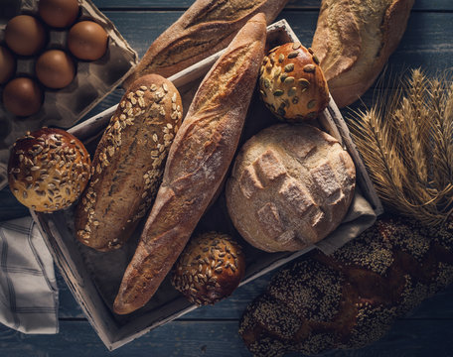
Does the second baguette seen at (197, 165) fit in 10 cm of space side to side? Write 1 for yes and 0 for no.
1
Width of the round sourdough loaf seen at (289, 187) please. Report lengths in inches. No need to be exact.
Approximately 6 in.
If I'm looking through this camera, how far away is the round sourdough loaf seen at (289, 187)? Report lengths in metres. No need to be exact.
0.59 m.
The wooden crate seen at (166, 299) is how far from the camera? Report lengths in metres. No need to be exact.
Estimated at 0.67 m.
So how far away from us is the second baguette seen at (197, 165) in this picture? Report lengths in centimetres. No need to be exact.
Estimated at 59 cm.
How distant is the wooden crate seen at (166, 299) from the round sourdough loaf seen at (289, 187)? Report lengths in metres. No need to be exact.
Around 0.21 m.
